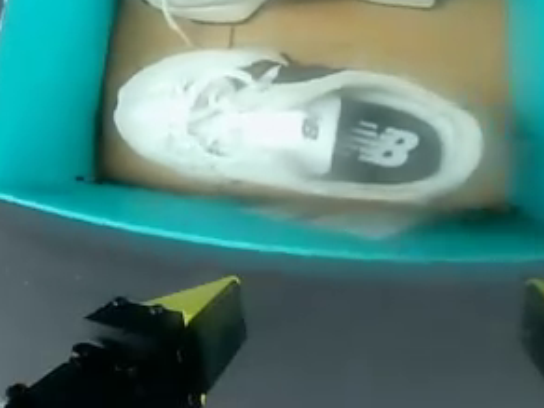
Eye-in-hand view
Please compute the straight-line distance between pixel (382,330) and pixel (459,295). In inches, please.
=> 3
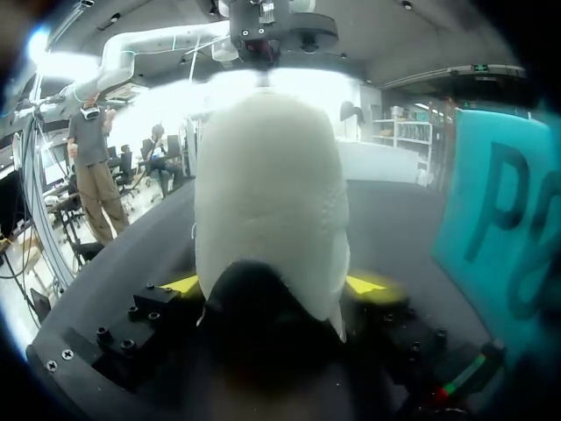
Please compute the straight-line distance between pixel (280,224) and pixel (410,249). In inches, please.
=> 7
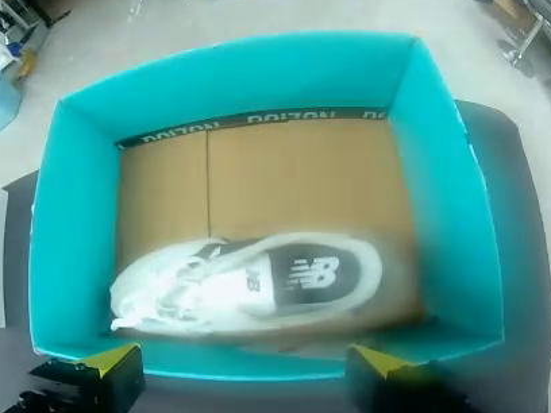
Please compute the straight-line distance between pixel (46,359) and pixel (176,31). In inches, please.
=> 76
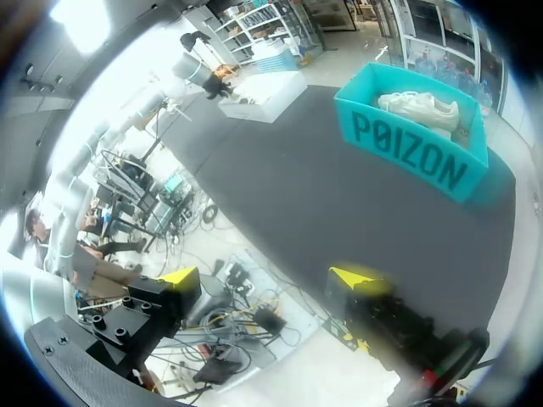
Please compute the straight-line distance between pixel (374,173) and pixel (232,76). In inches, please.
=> 191
